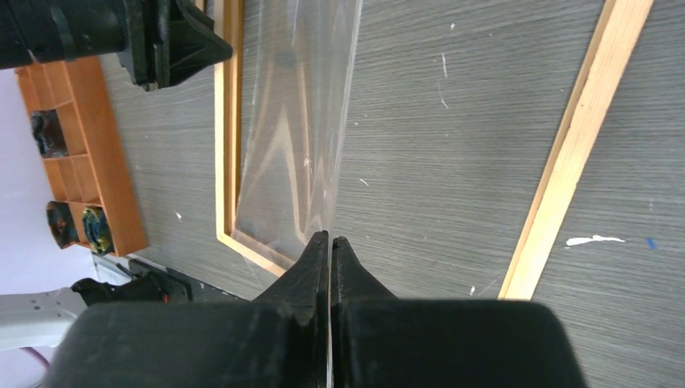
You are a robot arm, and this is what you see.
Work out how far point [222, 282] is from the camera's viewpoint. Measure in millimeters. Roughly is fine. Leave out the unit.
491

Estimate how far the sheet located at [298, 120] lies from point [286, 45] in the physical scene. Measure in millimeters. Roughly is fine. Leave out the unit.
68

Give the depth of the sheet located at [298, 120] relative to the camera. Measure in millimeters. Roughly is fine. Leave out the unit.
327

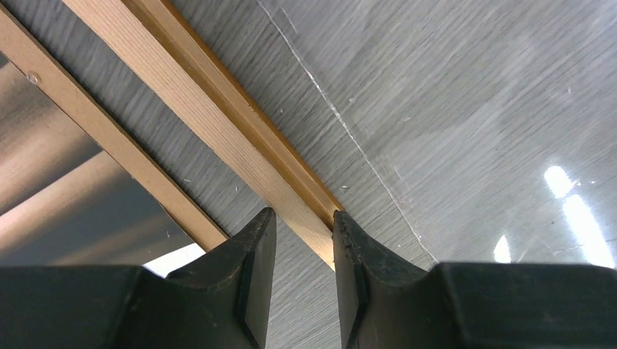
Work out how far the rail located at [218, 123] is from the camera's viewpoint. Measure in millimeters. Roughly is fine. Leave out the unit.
121

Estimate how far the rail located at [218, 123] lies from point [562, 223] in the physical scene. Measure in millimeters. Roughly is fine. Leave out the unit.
185

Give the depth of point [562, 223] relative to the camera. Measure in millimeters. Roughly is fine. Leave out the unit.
169

